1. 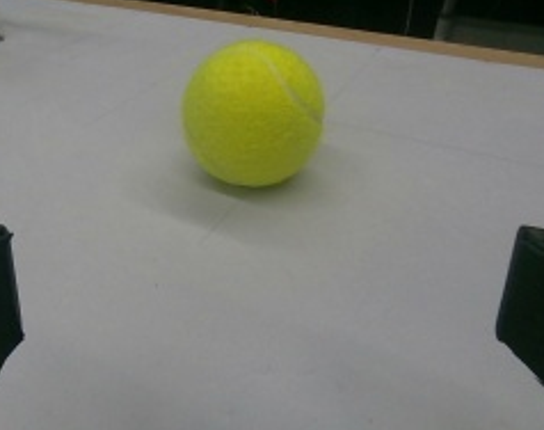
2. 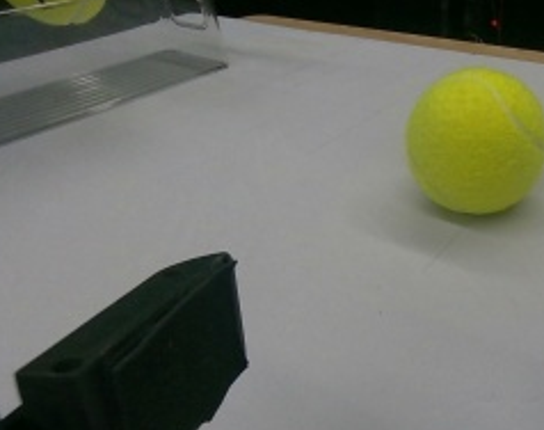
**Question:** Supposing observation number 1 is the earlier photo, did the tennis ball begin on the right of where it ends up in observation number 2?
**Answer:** No

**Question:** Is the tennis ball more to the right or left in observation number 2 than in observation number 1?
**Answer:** Right

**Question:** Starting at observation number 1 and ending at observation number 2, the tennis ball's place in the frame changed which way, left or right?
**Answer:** Right

